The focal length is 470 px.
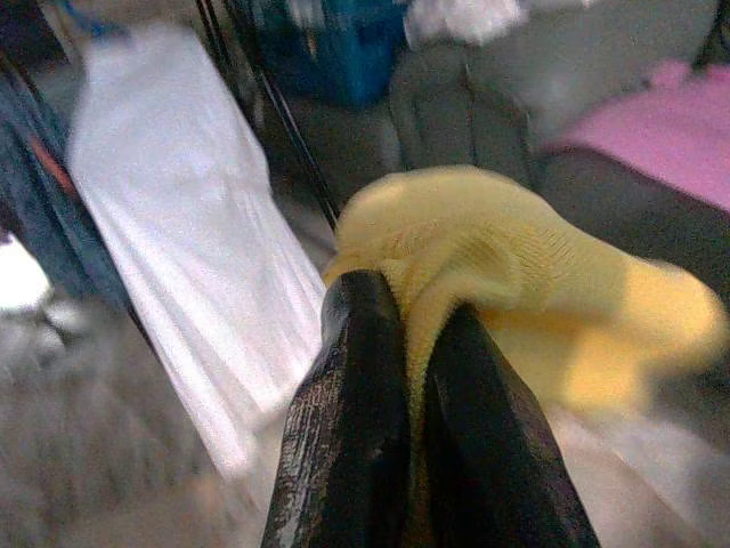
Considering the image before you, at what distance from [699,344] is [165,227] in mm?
628

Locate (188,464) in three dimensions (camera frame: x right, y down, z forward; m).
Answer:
(-0.360, 0.379, 0.928)

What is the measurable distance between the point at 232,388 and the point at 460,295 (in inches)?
27.17

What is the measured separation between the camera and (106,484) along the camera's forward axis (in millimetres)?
933

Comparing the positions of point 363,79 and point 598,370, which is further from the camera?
point 363,79

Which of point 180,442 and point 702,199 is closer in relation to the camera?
point 702,199

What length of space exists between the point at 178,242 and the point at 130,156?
0.125 metres

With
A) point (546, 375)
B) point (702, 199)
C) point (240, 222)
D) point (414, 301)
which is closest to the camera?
point (414, 301)

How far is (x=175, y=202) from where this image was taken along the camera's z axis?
0.643m

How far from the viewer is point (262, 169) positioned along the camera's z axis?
0.839 metres

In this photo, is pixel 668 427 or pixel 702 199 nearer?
pixel 702 199

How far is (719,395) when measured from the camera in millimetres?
828

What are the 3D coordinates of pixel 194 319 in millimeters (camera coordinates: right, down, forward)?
(-244, 60, 651)

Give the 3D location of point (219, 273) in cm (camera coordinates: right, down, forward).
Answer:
(-22.5, -0.6, 70.4)

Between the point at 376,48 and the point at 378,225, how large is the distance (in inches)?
40.44

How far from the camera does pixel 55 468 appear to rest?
3.258 ft

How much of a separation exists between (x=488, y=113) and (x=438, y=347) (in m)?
0.877

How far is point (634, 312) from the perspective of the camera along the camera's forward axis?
0.325 feet

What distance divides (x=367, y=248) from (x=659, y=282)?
0.219 feet

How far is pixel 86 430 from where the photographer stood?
1053 mm

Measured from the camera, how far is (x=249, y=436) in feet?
2.318

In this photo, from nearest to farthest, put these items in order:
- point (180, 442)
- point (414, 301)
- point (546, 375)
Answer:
point (414, 301) → point (546, 375) → point (180, 442)

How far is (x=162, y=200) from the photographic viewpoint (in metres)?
0.623
